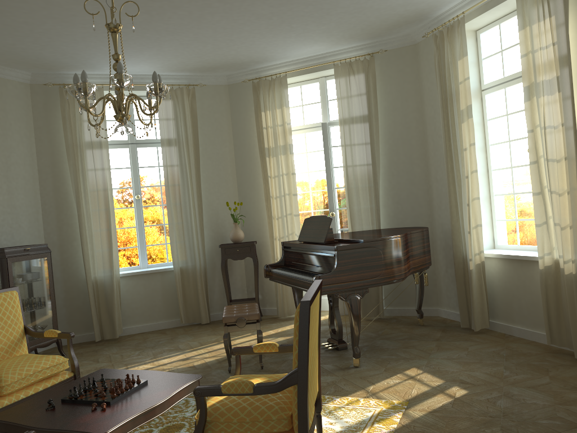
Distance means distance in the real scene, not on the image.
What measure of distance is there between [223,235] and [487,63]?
4212 millimetres

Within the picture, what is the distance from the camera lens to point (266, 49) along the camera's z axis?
21.1 ft

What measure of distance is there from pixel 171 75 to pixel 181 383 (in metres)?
5.13

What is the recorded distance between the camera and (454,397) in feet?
12.4

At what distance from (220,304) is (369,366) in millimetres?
3282

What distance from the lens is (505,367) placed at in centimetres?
431

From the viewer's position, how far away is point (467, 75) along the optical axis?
5.32m

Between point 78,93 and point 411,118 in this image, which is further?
point 411,118

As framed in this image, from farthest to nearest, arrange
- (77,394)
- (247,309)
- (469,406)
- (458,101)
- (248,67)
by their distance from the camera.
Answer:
(248,67), (458,101), (247,309), (469,406), (77,394)

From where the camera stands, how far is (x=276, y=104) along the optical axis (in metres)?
7.07

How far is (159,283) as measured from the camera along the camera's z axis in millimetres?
7122

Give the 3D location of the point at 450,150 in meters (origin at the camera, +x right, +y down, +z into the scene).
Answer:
(1.84, -0.75, 5.67)

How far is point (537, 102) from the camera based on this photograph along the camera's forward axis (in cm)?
451

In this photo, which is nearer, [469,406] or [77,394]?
[77,394]

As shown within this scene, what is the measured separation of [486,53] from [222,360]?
4503mm

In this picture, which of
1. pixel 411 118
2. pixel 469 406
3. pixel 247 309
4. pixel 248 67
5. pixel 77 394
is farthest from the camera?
pixel 248 67

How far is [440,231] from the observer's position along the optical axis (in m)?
6.25

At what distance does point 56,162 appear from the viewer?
6.68 m

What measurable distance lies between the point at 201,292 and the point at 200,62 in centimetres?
317

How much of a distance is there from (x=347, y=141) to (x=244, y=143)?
1.70 m

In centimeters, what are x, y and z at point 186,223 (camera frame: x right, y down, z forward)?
(-145, 10, 710)

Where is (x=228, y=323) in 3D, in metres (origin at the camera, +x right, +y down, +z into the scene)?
(-0.58, 1.04, 4.83)

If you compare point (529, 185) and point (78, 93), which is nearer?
point (78, 93)
